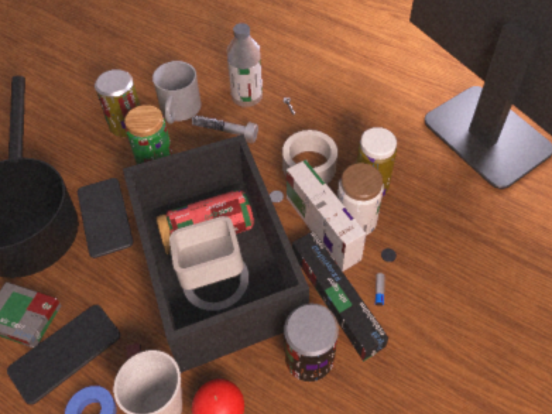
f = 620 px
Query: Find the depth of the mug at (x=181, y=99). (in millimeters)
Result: 1181
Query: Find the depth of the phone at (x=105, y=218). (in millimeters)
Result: 1103
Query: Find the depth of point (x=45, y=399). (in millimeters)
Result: 954
